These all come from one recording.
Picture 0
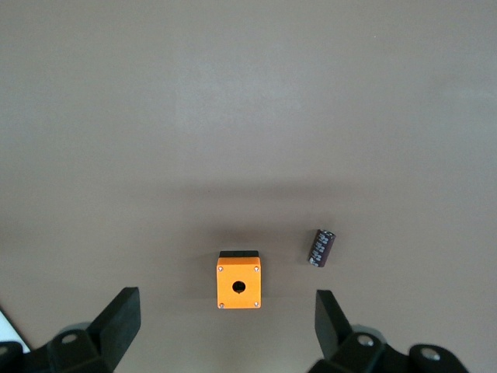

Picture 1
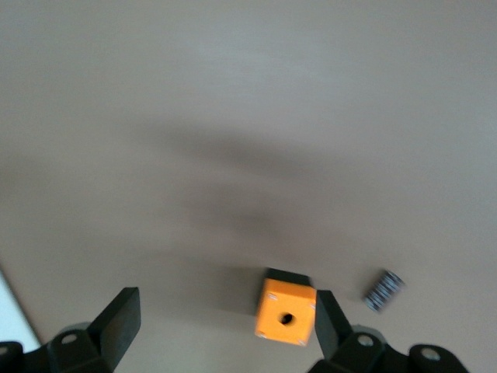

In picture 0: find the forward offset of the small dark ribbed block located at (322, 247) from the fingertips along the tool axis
About 34.7 cm along the axis.
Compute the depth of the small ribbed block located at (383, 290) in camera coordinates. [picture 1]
Depth: 45.6 cm.
